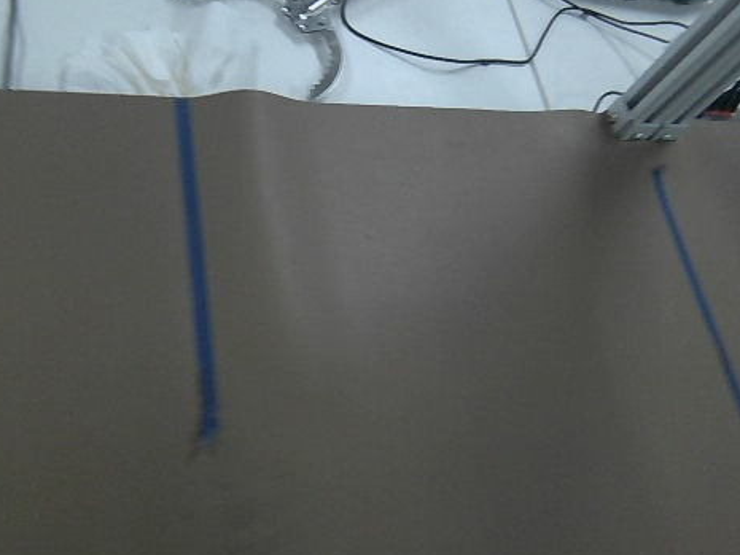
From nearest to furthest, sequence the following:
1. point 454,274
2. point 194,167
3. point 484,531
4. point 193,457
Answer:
point 193,457
point 484,531
point 194,167
point 454,274

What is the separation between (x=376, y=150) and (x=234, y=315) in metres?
0.17

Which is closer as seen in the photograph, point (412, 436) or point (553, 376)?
point (412, 436)

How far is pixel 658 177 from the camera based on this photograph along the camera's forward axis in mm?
641

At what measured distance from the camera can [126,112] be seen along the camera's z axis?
1.616 feet

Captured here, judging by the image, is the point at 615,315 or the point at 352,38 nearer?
the point at 615,315

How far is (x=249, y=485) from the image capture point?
16.26 inches

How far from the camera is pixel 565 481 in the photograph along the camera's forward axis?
0.48 meters

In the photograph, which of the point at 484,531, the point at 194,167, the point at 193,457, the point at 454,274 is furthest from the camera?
the point at 454,274

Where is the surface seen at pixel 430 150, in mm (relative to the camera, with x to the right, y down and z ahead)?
(46, -98, 568)

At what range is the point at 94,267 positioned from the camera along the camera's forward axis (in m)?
0.44

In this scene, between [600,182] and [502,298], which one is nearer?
[502,298]

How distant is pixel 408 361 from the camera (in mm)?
482

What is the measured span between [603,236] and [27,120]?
426 millimetres

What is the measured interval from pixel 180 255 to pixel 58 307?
0.257 ft

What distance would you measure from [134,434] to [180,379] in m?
0.04

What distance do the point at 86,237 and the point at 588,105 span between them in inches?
22.75

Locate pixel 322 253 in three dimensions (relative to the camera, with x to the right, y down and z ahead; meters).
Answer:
(-0.032, -0.016, 0.495)

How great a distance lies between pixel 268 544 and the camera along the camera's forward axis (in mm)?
402

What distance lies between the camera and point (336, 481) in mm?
430

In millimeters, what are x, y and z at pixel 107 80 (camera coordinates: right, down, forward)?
(-219, -165, 615)

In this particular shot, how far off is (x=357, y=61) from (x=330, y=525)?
473 mm

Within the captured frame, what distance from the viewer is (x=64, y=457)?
0.39 m
